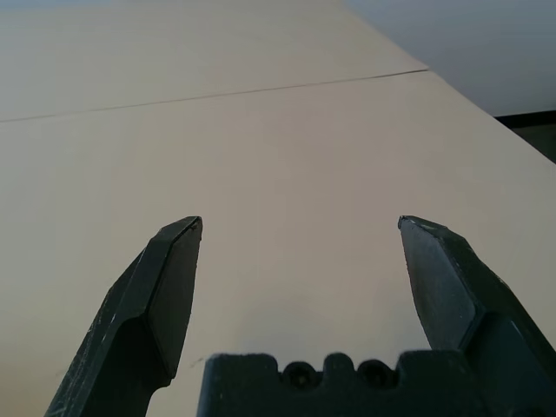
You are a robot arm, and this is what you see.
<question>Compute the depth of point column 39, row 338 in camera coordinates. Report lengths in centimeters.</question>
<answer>About 19.4 cm</answer>
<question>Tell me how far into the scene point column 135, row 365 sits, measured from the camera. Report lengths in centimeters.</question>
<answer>About 7.7 cm</answer>
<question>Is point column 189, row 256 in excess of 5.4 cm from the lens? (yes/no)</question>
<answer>Yes</answer>
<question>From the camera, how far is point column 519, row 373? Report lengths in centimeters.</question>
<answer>About 6.9 cm</answer>
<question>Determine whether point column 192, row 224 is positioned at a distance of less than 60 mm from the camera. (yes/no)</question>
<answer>No</answer>
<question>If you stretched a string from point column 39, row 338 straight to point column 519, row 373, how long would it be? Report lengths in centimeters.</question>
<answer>About 22.6 cm</answer>
